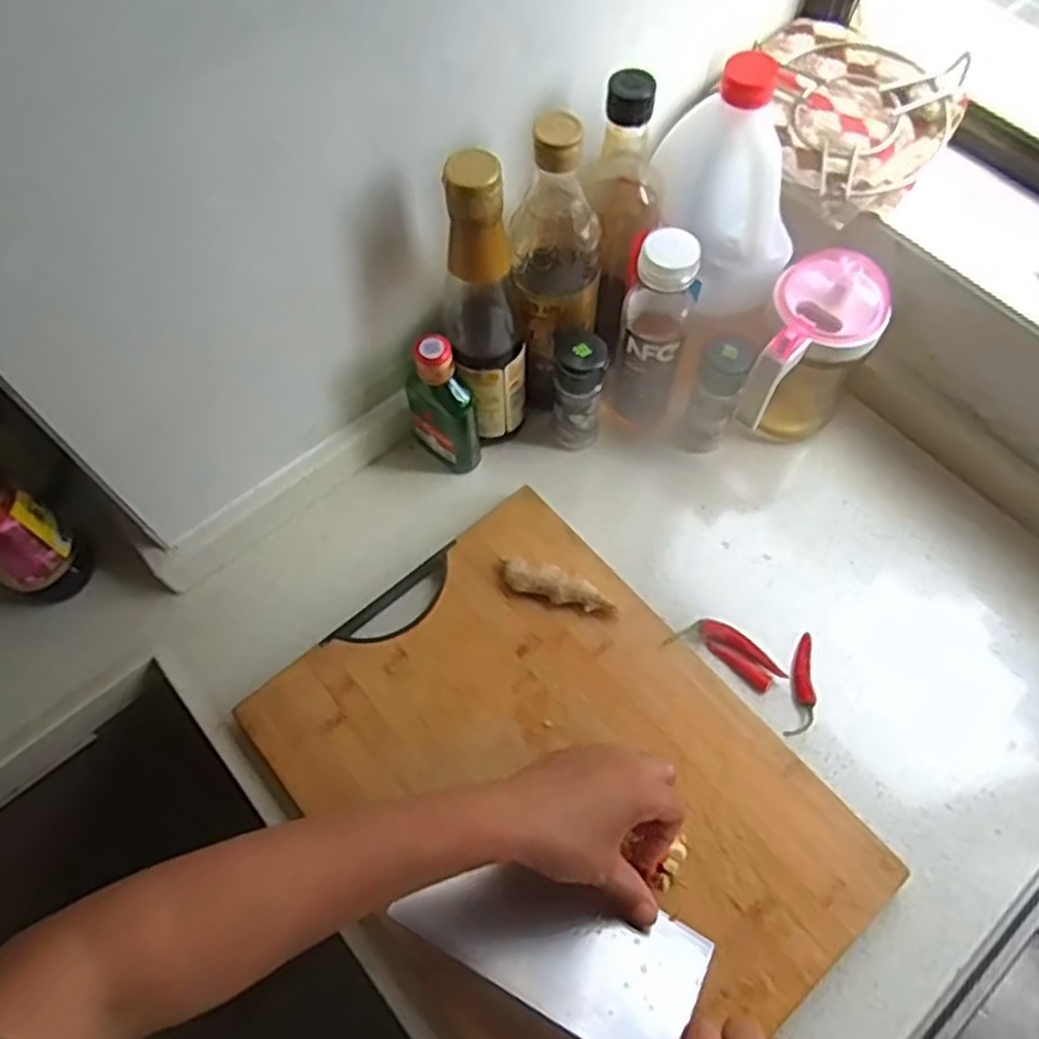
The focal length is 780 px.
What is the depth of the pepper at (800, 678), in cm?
56.4
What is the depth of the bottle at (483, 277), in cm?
55.3
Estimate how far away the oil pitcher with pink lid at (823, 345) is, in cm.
60.9
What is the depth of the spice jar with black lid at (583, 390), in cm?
62.0
